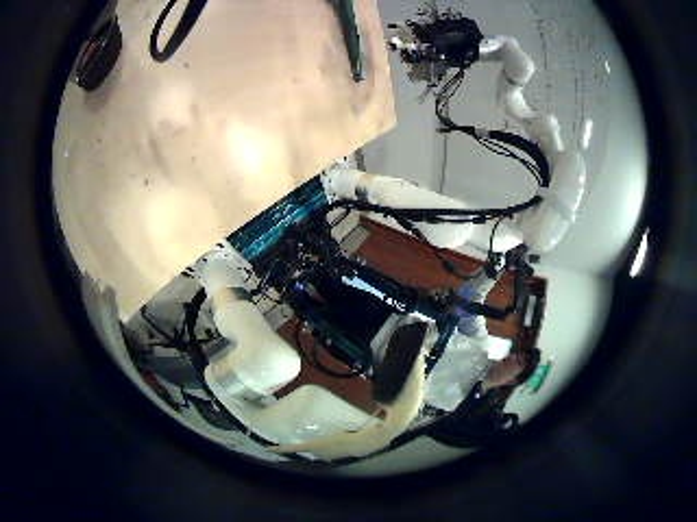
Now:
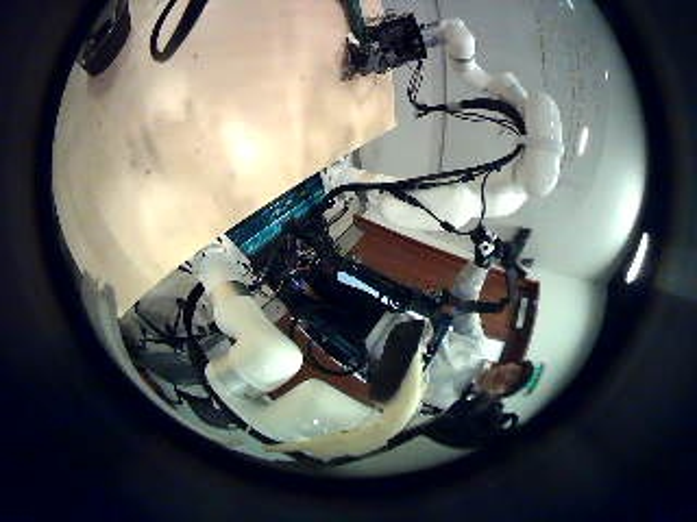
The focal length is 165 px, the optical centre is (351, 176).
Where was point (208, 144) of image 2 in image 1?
[205, 151]
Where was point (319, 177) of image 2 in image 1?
[319, 179]
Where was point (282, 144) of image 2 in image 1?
[280, 148]
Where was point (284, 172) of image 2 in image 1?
[283, 178]
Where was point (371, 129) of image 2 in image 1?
[371, 129]
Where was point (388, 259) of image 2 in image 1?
[393, 260]
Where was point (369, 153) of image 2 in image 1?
[369, 152]
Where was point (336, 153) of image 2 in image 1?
[336, 155]
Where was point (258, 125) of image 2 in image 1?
[255, 130]
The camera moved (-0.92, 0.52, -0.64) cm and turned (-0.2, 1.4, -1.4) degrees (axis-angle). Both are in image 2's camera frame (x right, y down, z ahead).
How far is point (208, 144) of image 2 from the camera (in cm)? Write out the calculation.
Match in image 1: (205, 151)
Lens distortion: too large to triangulate
Depth ~ 23.7 cm
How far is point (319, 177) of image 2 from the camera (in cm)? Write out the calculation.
Match in image 1: (319, 179)
Lens distortion: small
Corrected for the turn = (319, 179) rotated by (0.2, -1.4, 1.4) degrees = (315, 178)
Parallax in x = 315 - 319 = -4 px, too small to triangulate
Depth ~ 52.0 cm
